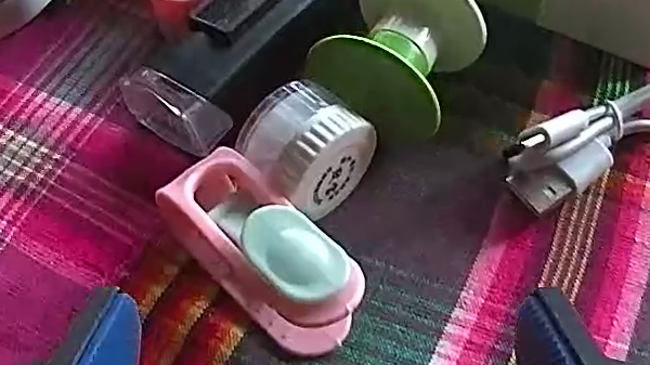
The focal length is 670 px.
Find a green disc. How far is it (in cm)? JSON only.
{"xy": [365, 74], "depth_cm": 14.6}
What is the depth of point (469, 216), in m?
0.150
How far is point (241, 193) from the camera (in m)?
0.134
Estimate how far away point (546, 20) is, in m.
0.182
